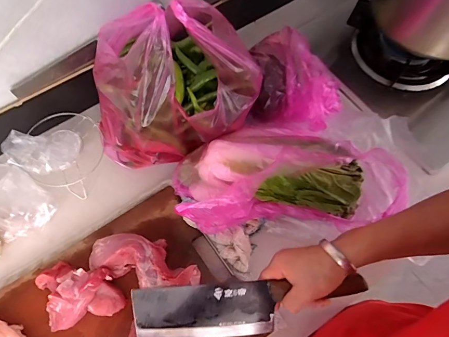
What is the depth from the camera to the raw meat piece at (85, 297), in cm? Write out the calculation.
Edges: (48, 324), (125, 298)
Actual size parallel to the image plane ≈ 12.9 cm
Apparent size = sqrt((125 - 48)^2 + (324 - 298)^2) = 81 px
Focal length ≈ 320 px
Depth = focal length * actual size / apparent size = 320 * 12.9 / 81 = 51.0 cm
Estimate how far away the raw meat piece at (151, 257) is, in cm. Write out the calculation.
Edges: (91, 250), (201, 274)
Actual size parallel to the image plane ≈ 18.1 cm
Apparent size = sqrt((201 - 91)^2 + (274 - 250)^2) = 113 px
Depth = focal length * actual size / apparent size = 320 * 18.1 / 113 = 51.3 cm
